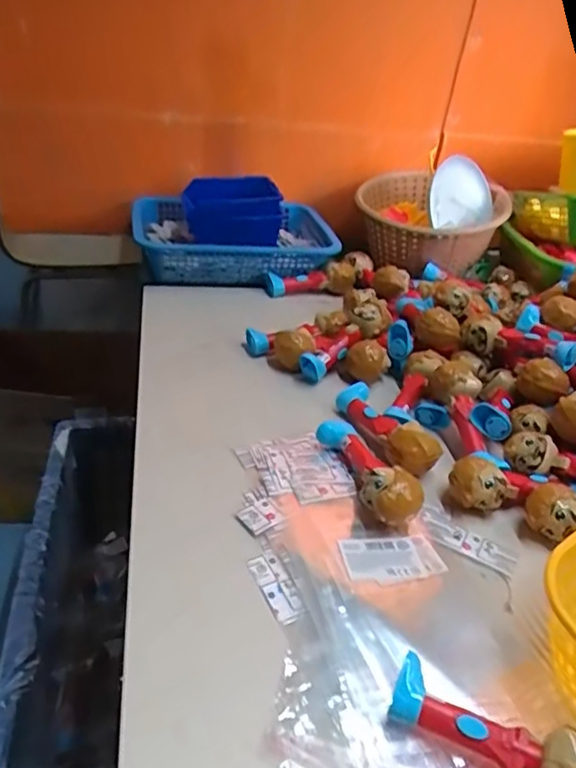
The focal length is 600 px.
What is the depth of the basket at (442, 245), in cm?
92.1
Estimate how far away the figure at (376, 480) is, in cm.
50.6
